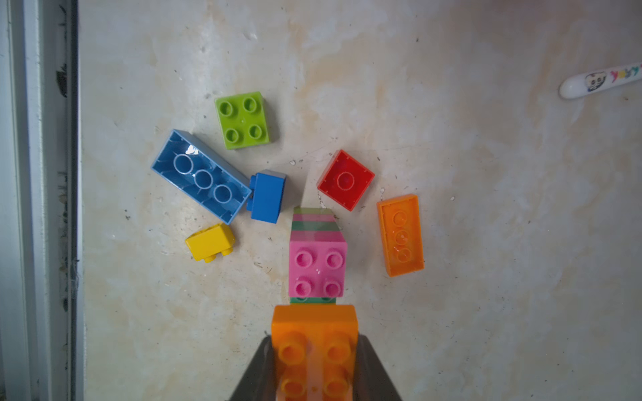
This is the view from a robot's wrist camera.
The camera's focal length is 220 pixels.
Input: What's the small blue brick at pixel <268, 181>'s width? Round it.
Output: 0.02 metres wide.
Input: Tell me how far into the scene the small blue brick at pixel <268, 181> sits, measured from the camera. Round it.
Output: The small blue brick at pixel <268, 181> sits about 0.16 metres away.
